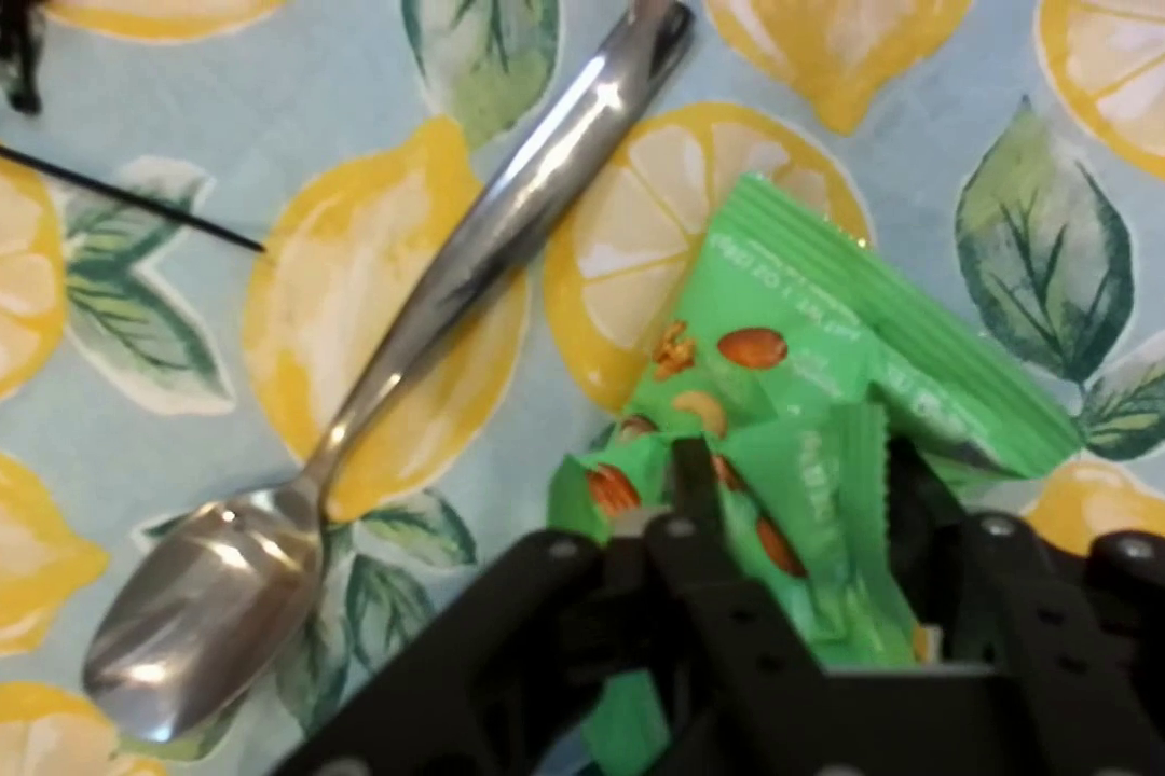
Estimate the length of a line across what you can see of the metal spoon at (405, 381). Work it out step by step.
Actual span ≈ 18.2 cm
Endpoints: (112, 720), (663, 85)
Span in the image = √((663 - 112)² + (720 - 85)²) = 841 px
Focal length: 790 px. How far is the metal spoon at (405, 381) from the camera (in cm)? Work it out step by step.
Depth = focal length × actual span / span in the image = 790 × 18.2 / 841 = 17.1 cm
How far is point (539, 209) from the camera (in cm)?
17.5
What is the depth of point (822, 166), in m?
0.177
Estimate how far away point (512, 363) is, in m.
0.185
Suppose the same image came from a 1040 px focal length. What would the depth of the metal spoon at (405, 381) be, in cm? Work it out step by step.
Depth = focal length × actual span / span in the image = 1040 × 18.2 / 841 = 22.5 cm
